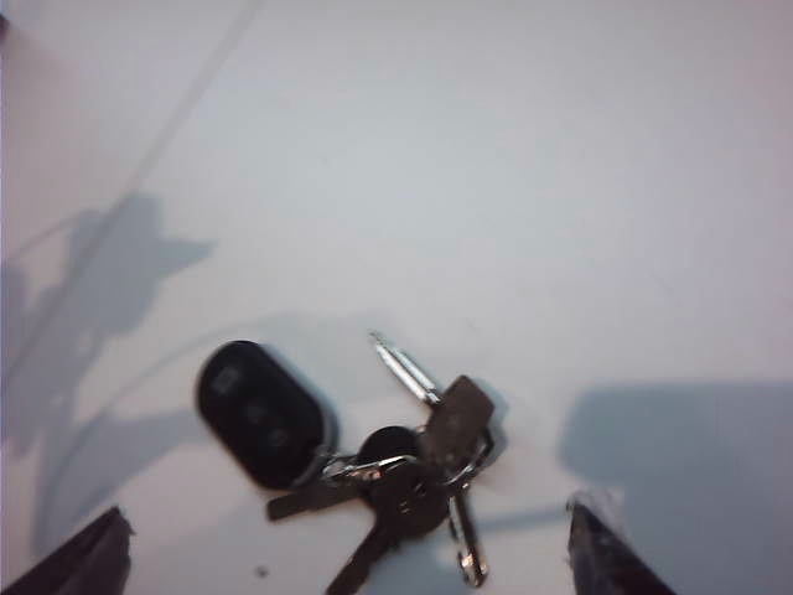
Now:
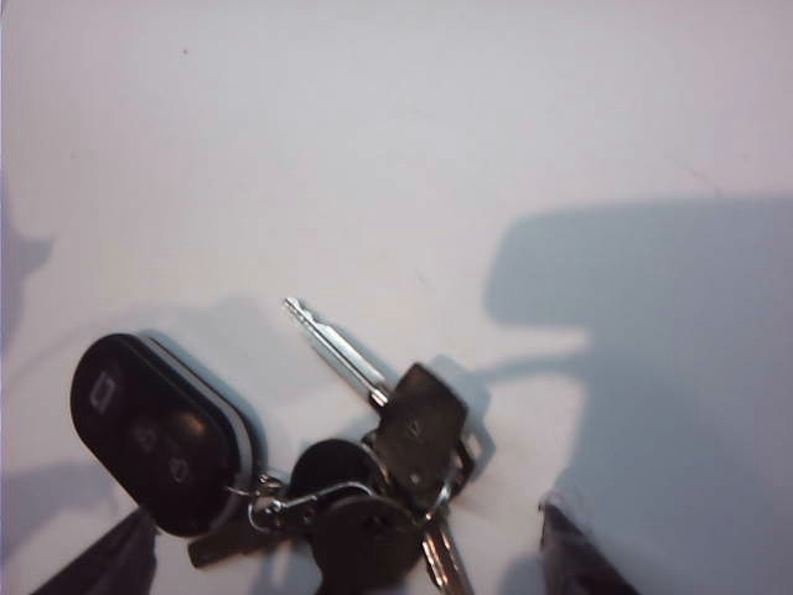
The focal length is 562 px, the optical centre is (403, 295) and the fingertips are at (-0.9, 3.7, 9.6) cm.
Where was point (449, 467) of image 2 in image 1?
[475, 450]
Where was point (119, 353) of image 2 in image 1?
[244, 354]
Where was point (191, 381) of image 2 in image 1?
[295, 378]
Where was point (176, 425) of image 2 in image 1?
[281, 407]
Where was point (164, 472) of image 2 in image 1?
[264, 439]
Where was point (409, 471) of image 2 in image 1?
[446, 451]
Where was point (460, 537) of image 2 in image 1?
[476, 504]
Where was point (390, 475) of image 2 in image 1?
[432, 454]
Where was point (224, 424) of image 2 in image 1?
[316, 409]
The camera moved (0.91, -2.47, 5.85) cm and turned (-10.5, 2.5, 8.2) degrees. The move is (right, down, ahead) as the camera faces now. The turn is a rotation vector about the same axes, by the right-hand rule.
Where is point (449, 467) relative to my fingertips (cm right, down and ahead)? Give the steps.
In image 1: (475, 450)
Lens distortion: small
Corrected for the turn = (475, 450) rotated by (10.5, -2.5, -8.2) degrees = (462, 334)
Disparity in y = 334 - 467 = -133 px
Pixels from centre = 334 - 295 = 39 px
Depth = (focal length * move down - pixels from centre * move ahead) / disparity = (562 * (-2.47) - 39 * 5.85) / (-133) = (-1388.14 - 228.15) / (-133) = -1616.29 / (-133) = 12.2 cm
Right of the camera = (x - centre x) * depth / focal length = (449 - 403) * 12.2 / 562 = 1.0 cm
Down from the camera = (y - centre y) * depth / focal length = (467 - 295) * 12.2 / 562 = 3.7 cm
From the fingertips = (right, down, depth) - fingertips = (1.0, 3.7, 12.2) - (-0.9, 3.7, 9.6) = (1.9, 0.0, 2.6) cm
Between the fingers? no
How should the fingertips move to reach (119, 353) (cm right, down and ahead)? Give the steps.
In image 1: (244, 354)
Lens distortion: small
Corrected for the turn = (244, 354) rotated by (10.5, -2.5, -8.2) degrees = (221, 275)
Disparity in x = 221 - 119 = 102 px
Pixels from centre = 221 - 403 = -182 px
Depth = (focal length * move right - pixels from centre * move ahead) / disparity = (562 * 0.91 - (-182) * 5.85) / 102 = (511.42 - (-1064.7)) / 102 = 1576.12 / 102 = 15.5 cm
Right of the camera = (x - centre x) * depth / focal length = (119 - 403) * 15.5 / 562 = -7.8 cm
Down from the camera = (y - centre y) * depth / focal length = (353 - 295) * 15.5 / 562 = 1.6 cm
From the fingertips = (right, down, depth) - fingertips = (-7.8, 1.6, 15.5) - (-0.9, 3.7, 9.6) = (-6.9, -2.1, 5.9) cm
Between the fingers? no
